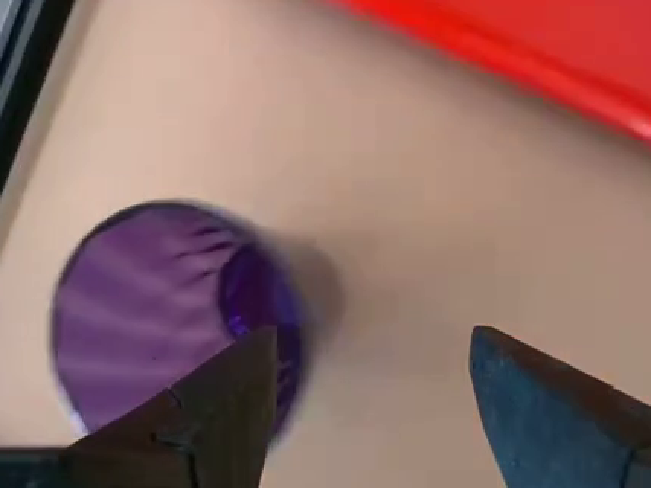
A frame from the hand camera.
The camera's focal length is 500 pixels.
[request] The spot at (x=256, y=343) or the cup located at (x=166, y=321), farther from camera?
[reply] cup located at (x=166, y=321)
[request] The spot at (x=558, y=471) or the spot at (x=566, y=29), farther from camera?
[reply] spot at (x=566, y=29)
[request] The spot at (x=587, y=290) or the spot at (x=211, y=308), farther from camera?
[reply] spot at (x=587, y=290)
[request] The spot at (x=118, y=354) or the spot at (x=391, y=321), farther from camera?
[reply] spot at (x=391, y=321)
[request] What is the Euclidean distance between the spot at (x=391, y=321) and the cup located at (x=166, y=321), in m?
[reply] 0.114
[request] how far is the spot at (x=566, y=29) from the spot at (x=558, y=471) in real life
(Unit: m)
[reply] 0.210
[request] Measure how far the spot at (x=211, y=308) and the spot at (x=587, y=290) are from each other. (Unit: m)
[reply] 0.168
